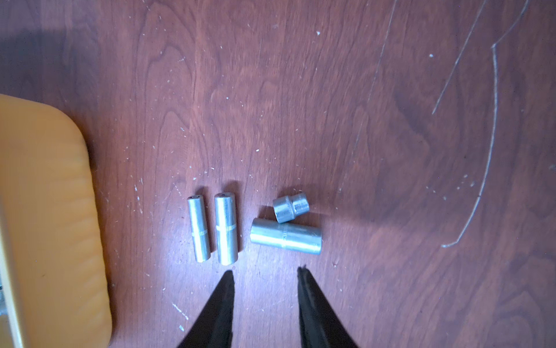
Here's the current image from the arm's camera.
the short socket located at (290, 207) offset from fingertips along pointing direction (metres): 0.04
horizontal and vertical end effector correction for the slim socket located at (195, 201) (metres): 0.06 to the left and 0.01 up
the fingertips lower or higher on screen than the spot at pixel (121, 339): higher
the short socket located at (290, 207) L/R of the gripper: right
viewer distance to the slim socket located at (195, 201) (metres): 0.14
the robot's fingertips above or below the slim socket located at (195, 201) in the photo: below
